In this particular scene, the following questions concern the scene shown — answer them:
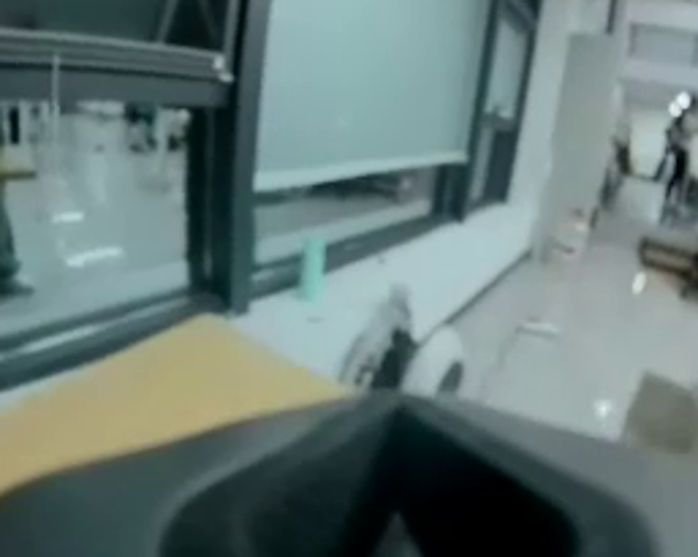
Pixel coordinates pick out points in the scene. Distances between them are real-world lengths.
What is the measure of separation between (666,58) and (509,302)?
460.0cm

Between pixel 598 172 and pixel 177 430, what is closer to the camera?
pixel 177 430

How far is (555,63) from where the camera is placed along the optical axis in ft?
7.54

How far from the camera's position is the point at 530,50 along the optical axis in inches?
92.89

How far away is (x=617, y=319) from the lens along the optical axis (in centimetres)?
205.4

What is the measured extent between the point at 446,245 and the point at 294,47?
1229 mm

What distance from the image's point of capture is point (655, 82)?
4007 mm

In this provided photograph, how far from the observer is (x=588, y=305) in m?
2.19

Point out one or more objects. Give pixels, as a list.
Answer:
- dark-framed window [50, 85]

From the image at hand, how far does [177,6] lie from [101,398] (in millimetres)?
1042

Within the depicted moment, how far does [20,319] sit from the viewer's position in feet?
3.18

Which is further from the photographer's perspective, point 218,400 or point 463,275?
point 463,275

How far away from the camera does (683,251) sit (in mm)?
2549

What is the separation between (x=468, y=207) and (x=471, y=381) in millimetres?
1133

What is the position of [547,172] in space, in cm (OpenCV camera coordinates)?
(136.1, -69.6, 253.7)

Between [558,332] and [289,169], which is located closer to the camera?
[289,169]

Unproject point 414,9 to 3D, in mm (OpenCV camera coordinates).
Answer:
(258, -1119, 1455)

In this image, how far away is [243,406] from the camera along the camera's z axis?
1.487 ft
